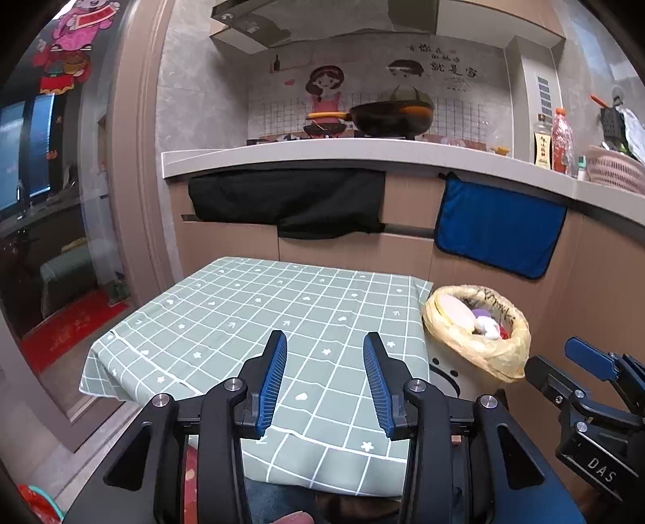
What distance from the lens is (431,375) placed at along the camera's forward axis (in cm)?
41.9

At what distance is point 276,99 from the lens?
1.058m

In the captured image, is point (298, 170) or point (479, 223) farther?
point (298, 170)

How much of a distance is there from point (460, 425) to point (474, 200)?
0.581 meters

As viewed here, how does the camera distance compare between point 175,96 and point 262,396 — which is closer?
point 262,396

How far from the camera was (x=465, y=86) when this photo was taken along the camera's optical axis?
744 mm

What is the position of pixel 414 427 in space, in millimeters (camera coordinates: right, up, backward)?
(28, -48, -62)

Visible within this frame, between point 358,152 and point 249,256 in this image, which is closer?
point 358,152

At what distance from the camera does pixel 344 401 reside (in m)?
0.284

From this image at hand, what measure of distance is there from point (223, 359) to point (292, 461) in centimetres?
19.8

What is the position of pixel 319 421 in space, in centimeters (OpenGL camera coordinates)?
(-0.5, -17.5, -25.4)

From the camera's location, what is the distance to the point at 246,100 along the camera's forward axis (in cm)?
108.6

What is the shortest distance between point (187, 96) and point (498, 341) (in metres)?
1.277

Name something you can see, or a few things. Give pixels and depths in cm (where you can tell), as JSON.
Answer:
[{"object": "black cloth", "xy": [290, 202], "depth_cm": 63.9}, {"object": "green checked tablecloth", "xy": [262, 315], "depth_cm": 46.5}, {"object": "kitchen counter", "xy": [363, 155], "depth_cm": 53.0}, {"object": "glass door", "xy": [48, 202]}, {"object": "blue towel", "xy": [500, 230], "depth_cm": 49.6}, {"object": "yellow bag", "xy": [504, 355], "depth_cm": 31.7}]

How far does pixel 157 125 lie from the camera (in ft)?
2.132

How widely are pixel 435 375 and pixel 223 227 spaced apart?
2.439 feet

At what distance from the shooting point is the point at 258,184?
0.653 metres

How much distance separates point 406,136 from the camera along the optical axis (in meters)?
0.721
